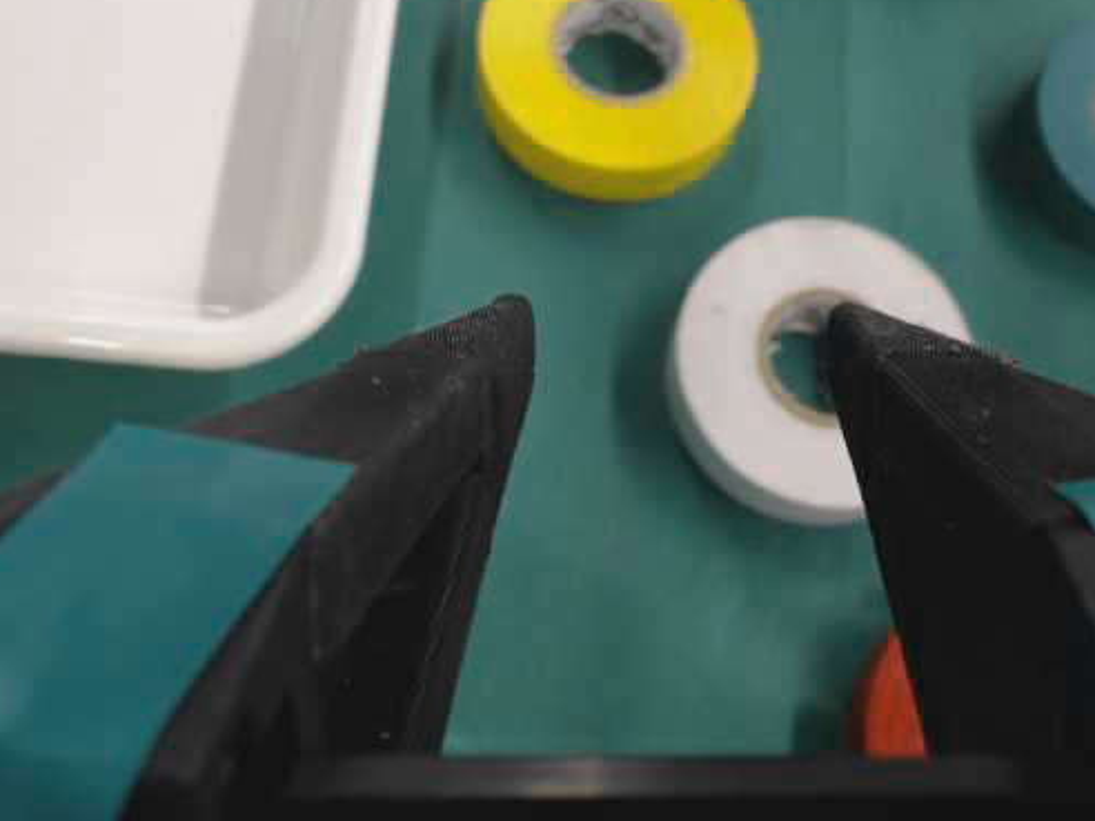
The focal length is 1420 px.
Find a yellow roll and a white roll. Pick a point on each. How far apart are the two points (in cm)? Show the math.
Yellow roll: pixel (521, 87), depth: about 33.4 cm
White roll: pixel (731, 399), depth: about 31.2 cm
Difference in the image plane: about 8.6 cm
Depth difference = 33.4 - 31.2 = 2.2 cm
Distance = sqrt(difference in the image plane^2 + depth difference^2) = sqrt(8.6^2 + 2.2^2) = 8.9 cm
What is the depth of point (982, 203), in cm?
36.1
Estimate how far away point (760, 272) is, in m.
0.33
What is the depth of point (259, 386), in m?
0.32
